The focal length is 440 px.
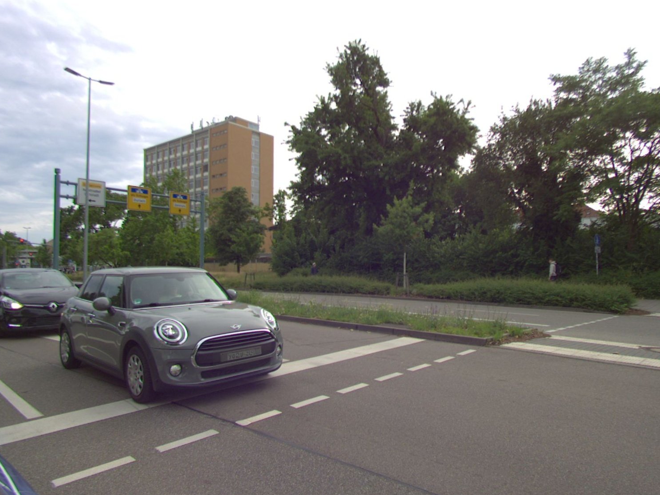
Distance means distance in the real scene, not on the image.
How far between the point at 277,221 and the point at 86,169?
3239 centimetres

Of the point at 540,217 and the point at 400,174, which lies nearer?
the point at 540,217

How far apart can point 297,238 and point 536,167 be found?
81.5ft

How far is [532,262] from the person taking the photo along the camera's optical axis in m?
24.1

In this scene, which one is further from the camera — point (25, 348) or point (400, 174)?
point (400, 174)

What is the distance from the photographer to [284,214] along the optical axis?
59.0 m

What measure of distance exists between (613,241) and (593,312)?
29.5ft

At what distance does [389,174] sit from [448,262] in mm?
7232

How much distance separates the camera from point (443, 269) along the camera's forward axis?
95.1ft

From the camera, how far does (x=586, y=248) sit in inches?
914

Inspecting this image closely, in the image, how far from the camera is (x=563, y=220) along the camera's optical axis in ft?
83.8

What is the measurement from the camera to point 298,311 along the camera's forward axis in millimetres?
11657

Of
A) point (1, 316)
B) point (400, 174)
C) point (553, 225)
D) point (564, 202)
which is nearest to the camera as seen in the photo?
point (1, 316)

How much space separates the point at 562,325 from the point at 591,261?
14163mm

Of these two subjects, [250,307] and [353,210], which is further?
[353,210]

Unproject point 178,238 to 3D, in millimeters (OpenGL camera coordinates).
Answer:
(-21112, 1211, -63231)

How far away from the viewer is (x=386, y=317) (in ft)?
32.1

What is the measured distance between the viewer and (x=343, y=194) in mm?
35816

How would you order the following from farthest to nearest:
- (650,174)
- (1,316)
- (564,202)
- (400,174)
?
(400,174)
(564,202)
(650,174)
(1,316)

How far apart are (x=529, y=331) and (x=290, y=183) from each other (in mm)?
32141

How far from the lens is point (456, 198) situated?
49.4 meters

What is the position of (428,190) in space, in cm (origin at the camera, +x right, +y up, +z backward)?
(828, 467, -3683)

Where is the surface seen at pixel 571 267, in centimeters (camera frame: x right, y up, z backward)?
(1446, -117, -2570)
